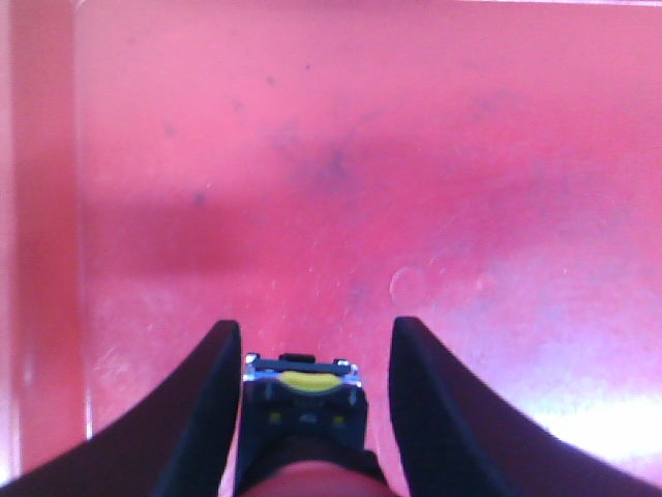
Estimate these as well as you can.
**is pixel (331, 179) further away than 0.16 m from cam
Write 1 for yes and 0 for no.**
1

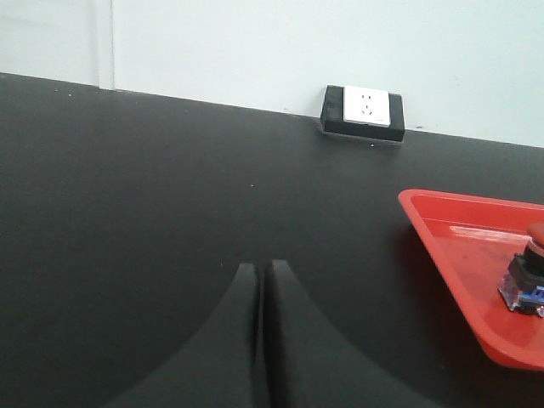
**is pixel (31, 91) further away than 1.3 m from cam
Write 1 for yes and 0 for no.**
0

